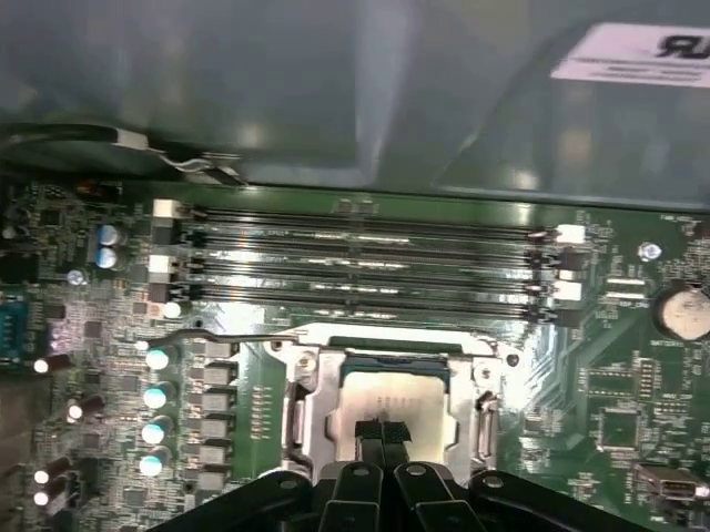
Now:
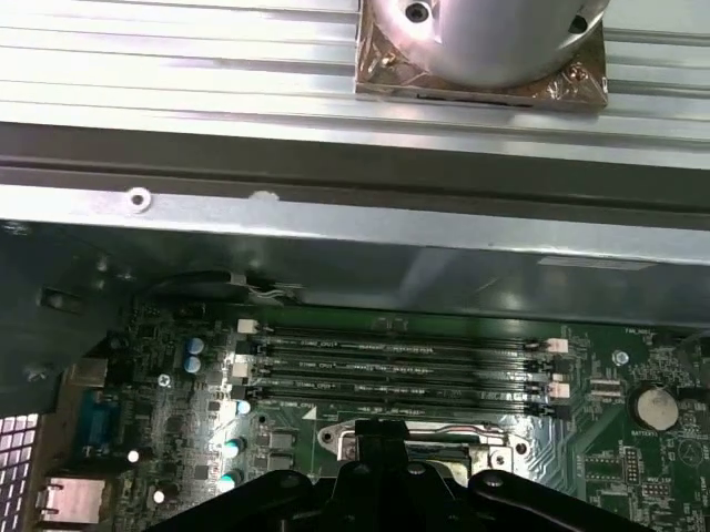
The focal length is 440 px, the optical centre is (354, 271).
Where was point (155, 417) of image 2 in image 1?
[70, 320]
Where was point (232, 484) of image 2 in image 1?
[164, 401]
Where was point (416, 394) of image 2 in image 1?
[386, 294]
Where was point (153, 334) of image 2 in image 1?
[59, 221]
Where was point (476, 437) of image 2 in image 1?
[458, 346]
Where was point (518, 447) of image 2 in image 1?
[509, 358]
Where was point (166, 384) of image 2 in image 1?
[79, 281]
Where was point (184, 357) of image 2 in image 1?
[97, 249]
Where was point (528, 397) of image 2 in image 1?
[527, 299]
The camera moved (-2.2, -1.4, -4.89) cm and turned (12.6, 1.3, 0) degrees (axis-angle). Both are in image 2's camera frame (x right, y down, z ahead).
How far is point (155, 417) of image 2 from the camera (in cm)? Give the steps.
In image 1: (70, 320)
Lens distortion: small
Without the rotation = (70, 320) rotated by (-12.6, -1.3, 0) degrees = (40, 424)
Parallax in x = 40 - 155 = -115 px
Pixels from centre = 40 - 354 = -314 px
Depth = (focal length · move right - pixels from centre · move ahead) / parallax = (440 · (-2.2) - (-314) · (-4.89)) / (-115) = (-968 - 1535.46) / (-115) = -2503.46 / (-115) = 21.8 cm
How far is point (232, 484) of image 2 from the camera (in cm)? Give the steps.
In image 1: (164, 401)
Lens distortion: small
Without the rotation = (164, 401) rotated by (-12.6, -1.3, 0) degrees = (133, 518)
Parallax in x = 133 - 232 = -99 px
Pixels from centre = 133 - 354 = -221 px
Depth = (focal length · move right - pixels from centre · move ahead) / parallax = (440 · (-2.2) - (-221) · (-4.89)) / (-99) = (-968 - 1080.69) / (-99) = -2048.69 / (-99) = 20.7 cm
